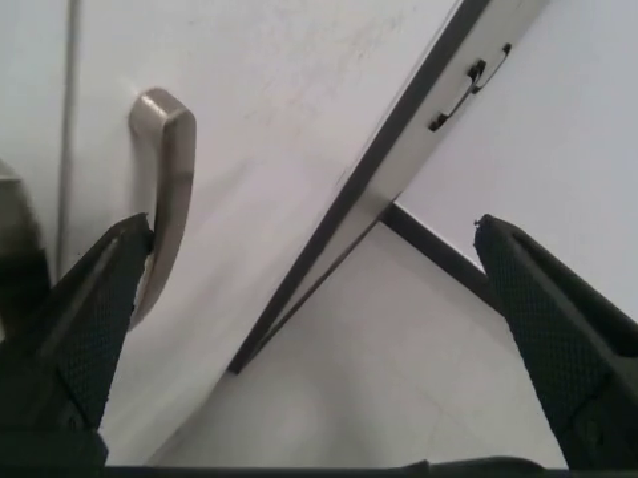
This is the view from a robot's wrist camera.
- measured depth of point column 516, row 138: 105.2 cm
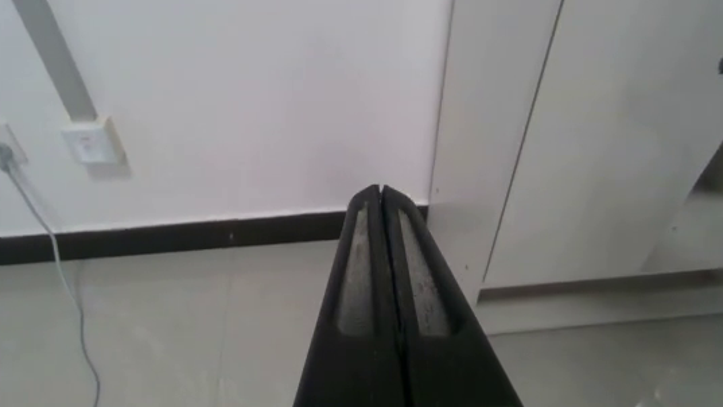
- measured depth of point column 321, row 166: 67.4 cm
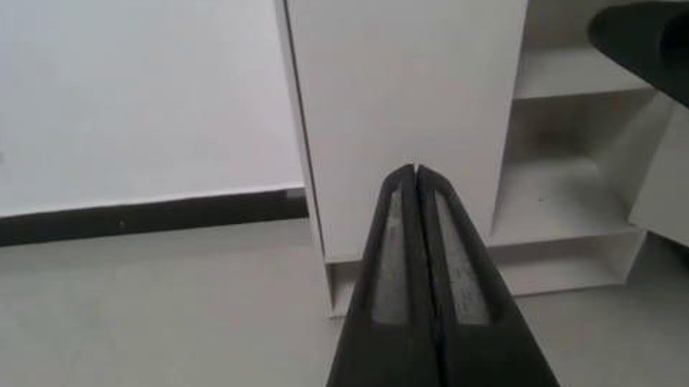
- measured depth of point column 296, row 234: 77.3 cm
